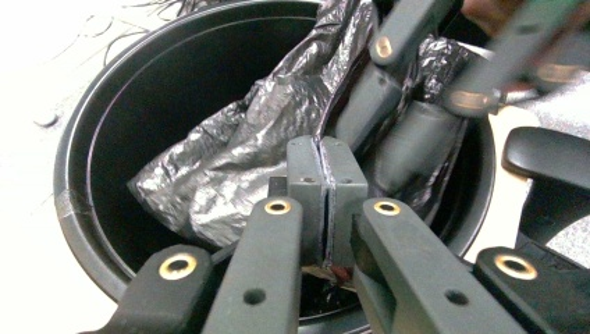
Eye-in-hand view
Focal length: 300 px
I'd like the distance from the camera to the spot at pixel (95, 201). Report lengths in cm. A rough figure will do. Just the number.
16

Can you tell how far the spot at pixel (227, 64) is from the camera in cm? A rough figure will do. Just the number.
26

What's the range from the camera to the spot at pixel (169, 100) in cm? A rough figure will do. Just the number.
24

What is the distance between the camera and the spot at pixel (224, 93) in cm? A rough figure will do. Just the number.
27

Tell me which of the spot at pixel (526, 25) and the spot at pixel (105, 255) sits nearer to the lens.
spot at pixel (526, 25)

